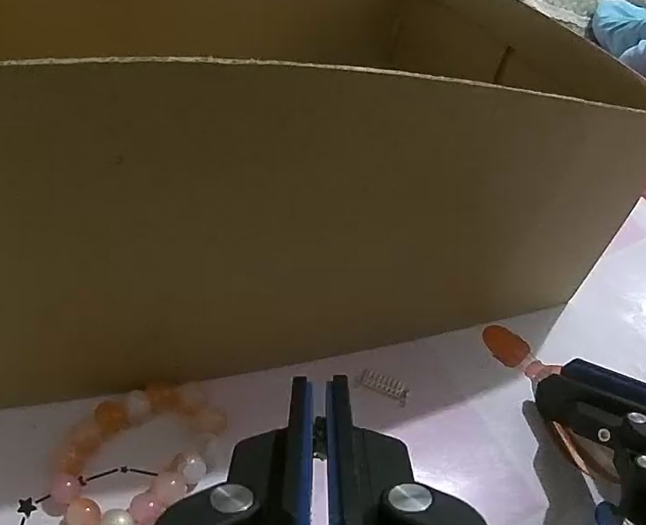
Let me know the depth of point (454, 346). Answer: 21.5 cm
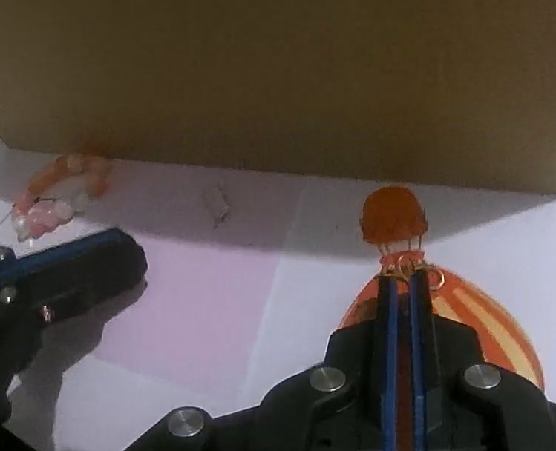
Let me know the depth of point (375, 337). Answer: 9.5 cm
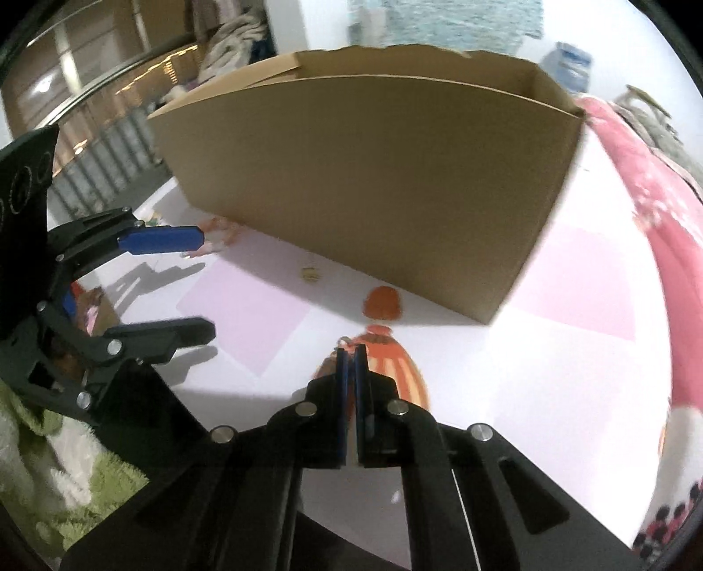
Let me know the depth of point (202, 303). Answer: 18.1 cm
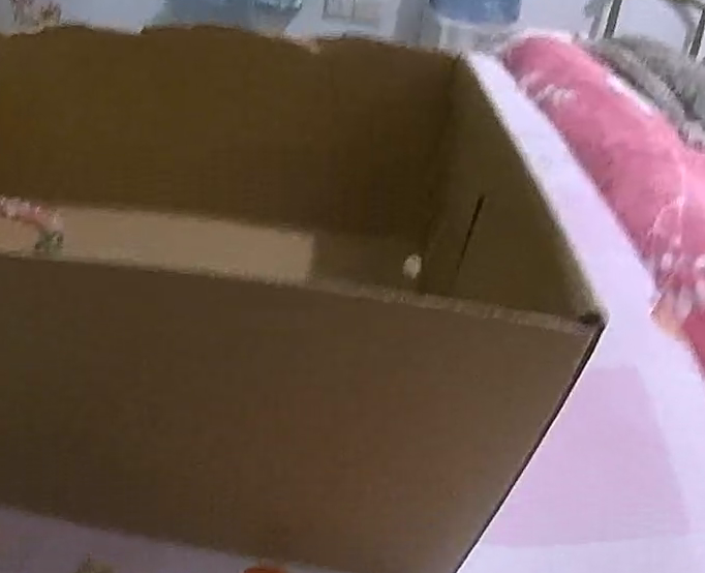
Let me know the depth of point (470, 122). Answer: 26.3 cm
